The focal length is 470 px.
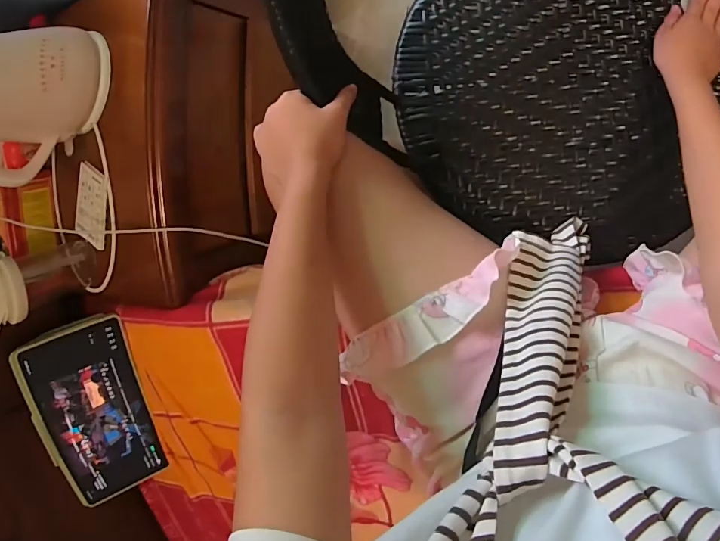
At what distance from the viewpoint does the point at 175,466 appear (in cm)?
73.6

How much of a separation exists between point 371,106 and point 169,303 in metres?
0.370

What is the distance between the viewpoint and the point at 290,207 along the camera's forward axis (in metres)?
0.370

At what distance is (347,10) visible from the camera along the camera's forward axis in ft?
3.014

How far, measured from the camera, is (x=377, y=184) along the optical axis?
1.431 feet

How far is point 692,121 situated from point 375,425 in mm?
483

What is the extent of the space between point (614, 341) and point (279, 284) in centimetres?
26.7

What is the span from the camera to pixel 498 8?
46.0cm

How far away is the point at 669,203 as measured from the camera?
43.9 cm

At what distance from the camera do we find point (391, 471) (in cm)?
57.4

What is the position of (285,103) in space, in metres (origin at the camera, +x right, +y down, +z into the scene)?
(-0.074, -0.149, 0.408)

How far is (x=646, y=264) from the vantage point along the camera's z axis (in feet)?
1.316

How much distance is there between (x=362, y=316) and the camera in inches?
16.52

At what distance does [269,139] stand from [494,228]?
272 mm

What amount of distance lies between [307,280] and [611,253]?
35.1cm

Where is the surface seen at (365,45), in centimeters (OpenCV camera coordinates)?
(-0.8, -46.5, 90.0)

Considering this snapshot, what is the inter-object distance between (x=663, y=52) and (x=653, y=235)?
0.211m

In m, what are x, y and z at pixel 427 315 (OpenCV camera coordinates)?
(0.057, 0.038, 0.395)
